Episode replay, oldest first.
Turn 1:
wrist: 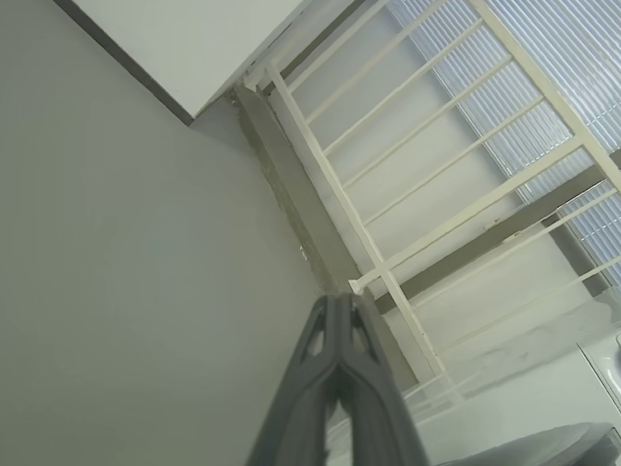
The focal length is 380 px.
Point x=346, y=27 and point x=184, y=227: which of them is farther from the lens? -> Point x=346, y=27.
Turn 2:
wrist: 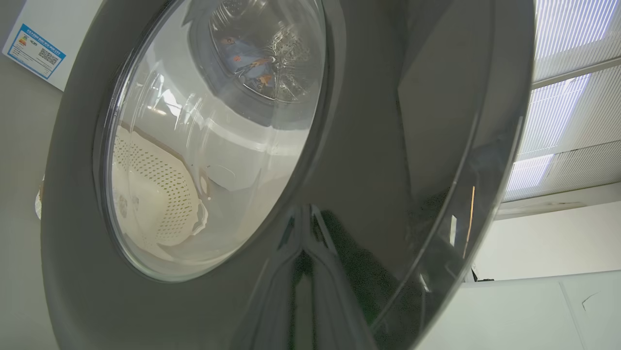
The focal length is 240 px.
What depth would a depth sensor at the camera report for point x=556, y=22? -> 3.2 ft.
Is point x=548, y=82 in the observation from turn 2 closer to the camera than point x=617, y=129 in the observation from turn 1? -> No.
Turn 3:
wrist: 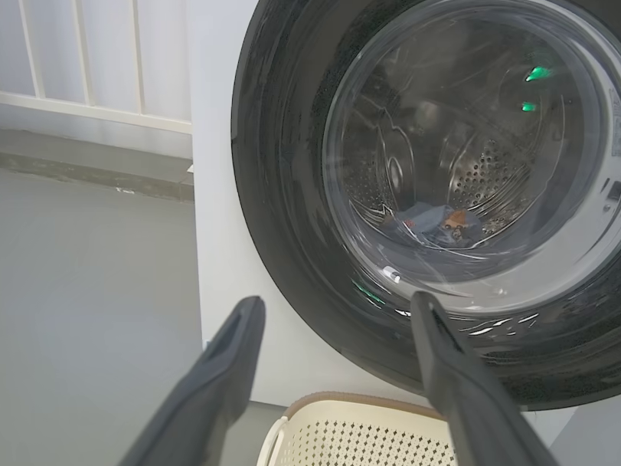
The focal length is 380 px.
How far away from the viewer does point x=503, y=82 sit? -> 1.2 ft.
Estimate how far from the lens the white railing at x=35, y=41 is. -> 3.6 ft.
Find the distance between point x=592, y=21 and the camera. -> 1.0 ft.
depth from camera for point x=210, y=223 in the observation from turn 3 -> 1.5 ft.
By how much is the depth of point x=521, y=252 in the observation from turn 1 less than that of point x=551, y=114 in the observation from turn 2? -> 0.6 ft.
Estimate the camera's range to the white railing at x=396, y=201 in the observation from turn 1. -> 4.2 ft.
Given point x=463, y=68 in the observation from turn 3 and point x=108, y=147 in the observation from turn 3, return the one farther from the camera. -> Point x=108, y=147 in the observation from turn 3.
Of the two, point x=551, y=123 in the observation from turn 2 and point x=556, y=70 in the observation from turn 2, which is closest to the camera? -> Point x=556, y=70 in the observation from turn 2.
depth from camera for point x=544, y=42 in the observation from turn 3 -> 1.1 ft.
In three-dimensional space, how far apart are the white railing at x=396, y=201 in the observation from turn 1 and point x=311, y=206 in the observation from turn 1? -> 1.1 ft.
